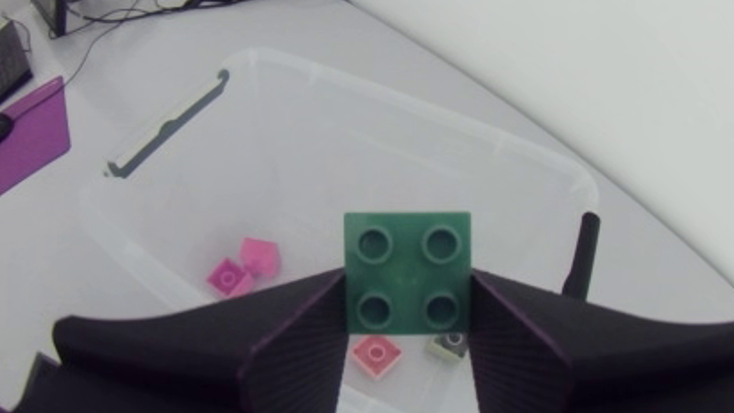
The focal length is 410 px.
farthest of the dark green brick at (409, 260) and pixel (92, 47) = pixel (92, 47)
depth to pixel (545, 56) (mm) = 466
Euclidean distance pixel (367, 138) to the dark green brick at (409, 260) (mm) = 203
